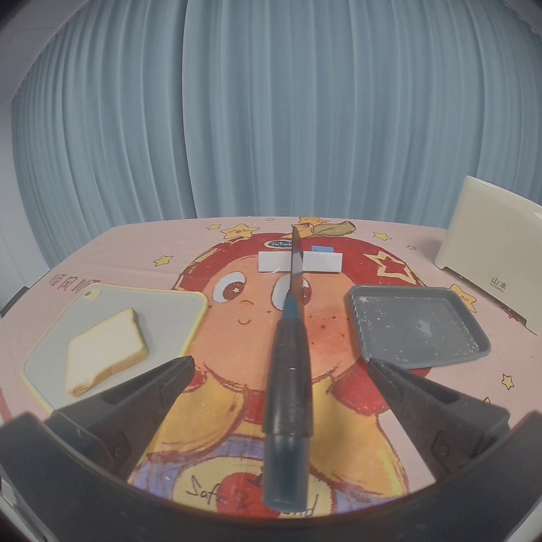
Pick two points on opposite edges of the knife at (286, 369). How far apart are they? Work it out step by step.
True size ≈ 2.2 cm
Opposite edges: (268, 369), (311, 370)
Size in pixels = √((311 - 268)² + (370 - 369)²) = 43 px
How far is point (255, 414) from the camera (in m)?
0.11
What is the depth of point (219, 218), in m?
0.47
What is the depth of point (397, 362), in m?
0.13
